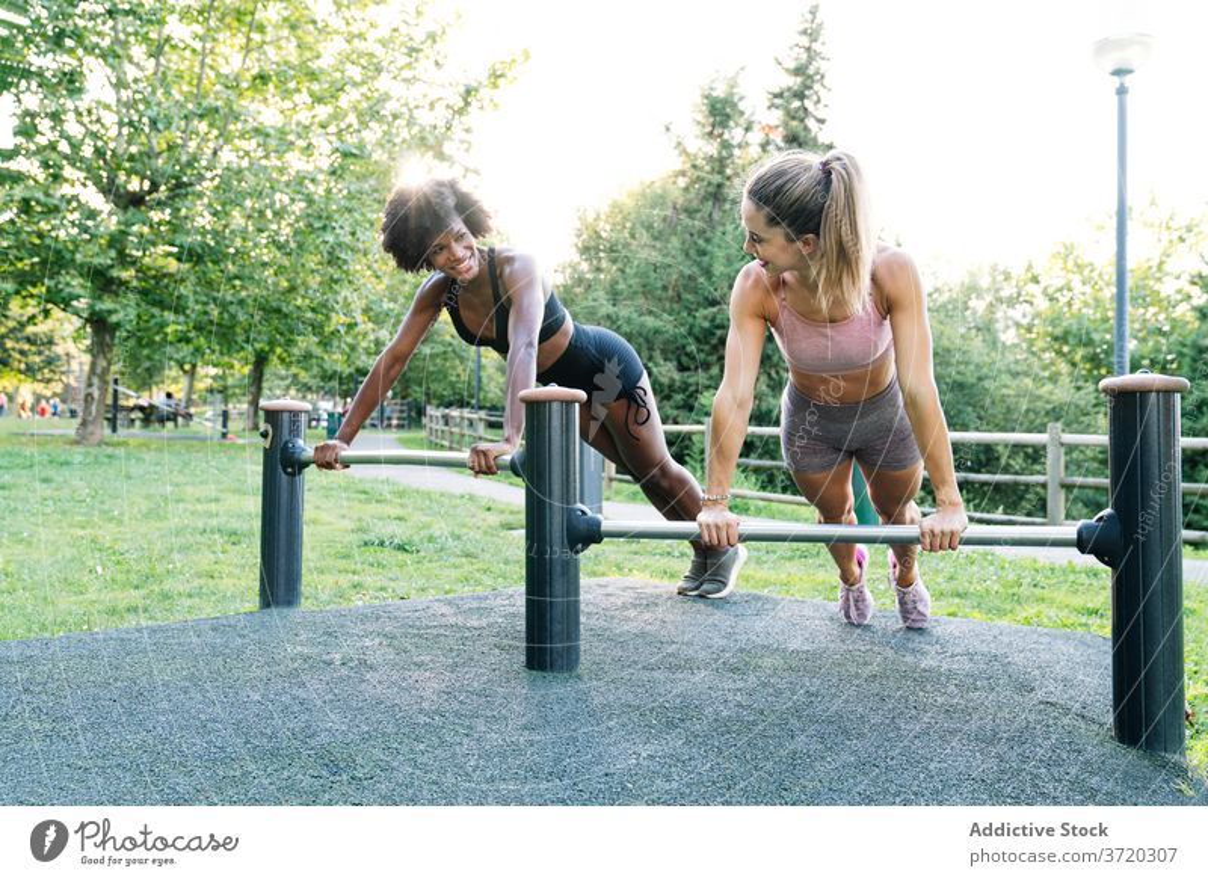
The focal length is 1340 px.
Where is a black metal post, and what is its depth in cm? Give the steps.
Pixel: (1148, 560)
Edge pixels: (1145, 373), (1148, 750)
Size in the image = √((1148 - 1145)² + (750 - 373)²) = 377 px
Real size ≈ 76.0 cm
Distance from the camera = focal length · real size / size in the image = 1340 · 76.0 / 377 = 270.1 cm
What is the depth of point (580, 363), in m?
3.809
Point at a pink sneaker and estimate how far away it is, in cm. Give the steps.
Pixel: (856, 593)
Edge pixels: (855, 624), (861, 544)
Size in the image = √((861 - 855)² + (624 - 544)²) = 80 px
Real size ≈ 23.2 cm
Distance from the camera = focal length · real size / size in the image = 1340 · 23.2 / 80 = 388.6 cm
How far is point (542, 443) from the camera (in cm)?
314.3
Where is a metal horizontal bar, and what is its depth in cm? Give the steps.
Pixel: (844, 533)
Edge pixels: (604, 529), (1075, 538)
Size in the image = √((1075 - 604)² + (538 - 529)²) = 471 px
Real size ≈ 96.8 cm
Distance from the camera = focal length · real size / size in the image = 1340 · 96.8 / 471 = 275.4 cm
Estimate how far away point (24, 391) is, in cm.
359.2
